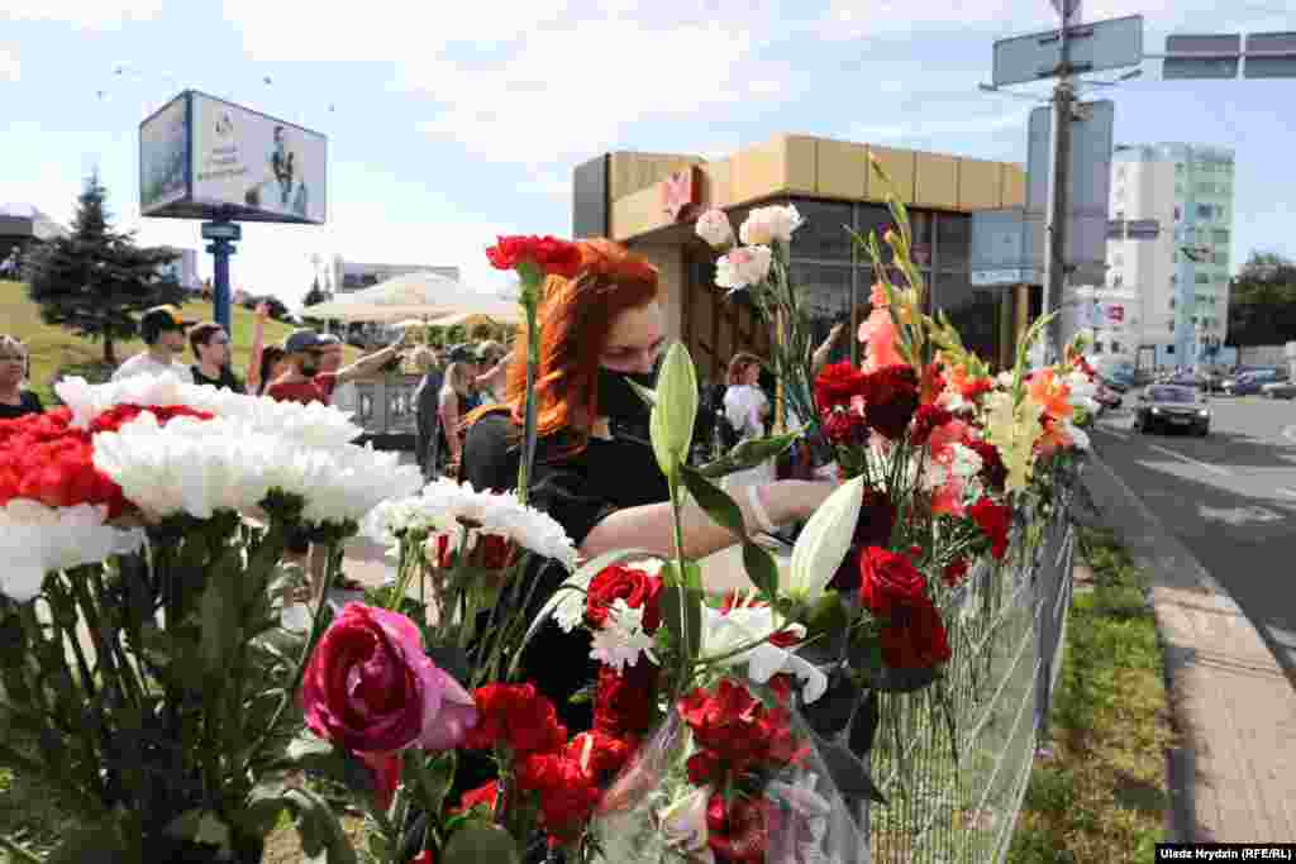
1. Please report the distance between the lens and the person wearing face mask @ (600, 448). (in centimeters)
About 261.9 centimeters from the camera.
